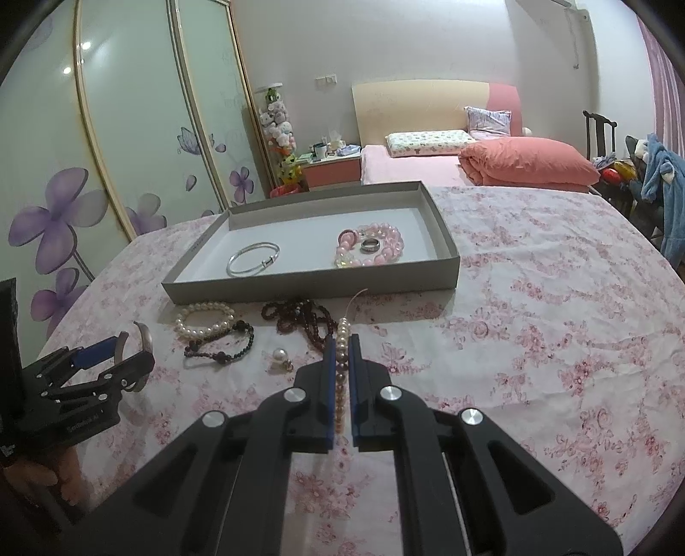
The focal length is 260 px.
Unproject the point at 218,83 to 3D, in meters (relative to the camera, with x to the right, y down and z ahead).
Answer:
(-0.904, -1.445, 1.378)

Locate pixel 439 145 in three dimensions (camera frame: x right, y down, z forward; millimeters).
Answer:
(682, -933, 1572)

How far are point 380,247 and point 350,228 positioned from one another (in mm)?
70

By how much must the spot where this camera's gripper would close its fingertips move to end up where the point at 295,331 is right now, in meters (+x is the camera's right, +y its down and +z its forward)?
(-0.041, 0.009, 0.095)

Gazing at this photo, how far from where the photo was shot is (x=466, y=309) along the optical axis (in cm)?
20.9

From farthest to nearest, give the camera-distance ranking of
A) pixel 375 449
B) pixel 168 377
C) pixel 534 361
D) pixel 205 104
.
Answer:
pixel 205 104 > pixel 168 377 > pixel 534 361 > pixel 375 449

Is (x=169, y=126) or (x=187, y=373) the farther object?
(x=169, y=126)

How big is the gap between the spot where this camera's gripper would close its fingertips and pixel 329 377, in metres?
0.045

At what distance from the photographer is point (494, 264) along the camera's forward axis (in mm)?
245

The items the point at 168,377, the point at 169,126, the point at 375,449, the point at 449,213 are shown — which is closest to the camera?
the point at 375,449

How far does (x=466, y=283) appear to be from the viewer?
0.764 feet

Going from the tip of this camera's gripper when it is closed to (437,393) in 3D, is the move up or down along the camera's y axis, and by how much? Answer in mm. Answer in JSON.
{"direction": "down", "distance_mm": 40}

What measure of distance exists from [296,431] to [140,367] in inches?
6.80

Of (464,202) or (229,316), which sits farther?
(464,202)

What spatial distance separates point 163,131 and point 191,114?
11.73 inches

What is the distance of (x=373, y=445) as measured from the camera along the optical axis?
2.45 inches

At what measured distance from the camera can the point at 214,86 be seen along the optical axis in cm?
133.8

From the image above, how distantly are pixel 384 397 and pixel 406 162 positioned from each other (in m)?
1.726

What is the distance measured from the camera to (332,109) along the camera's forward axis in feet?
6.264

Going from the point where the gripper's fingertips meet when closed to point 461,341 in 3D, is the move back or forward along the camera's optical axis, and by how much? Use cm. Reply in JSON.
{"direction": "forward", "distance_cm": 5.6}

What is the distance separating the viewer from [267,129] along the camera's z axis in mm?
1878

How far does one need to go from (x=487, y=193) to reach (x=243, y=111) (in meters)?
2.167

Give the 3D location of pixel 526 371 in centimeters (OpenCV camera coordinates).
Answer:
(13.4, 6.7, 14.7)

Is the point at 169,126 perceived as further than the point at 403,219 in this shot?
Yes

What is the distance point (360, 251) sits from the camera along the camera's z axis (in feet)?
0.988

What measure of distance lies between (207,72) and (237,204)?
3.482 ft

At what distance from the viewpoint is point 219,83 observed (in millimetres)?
1393
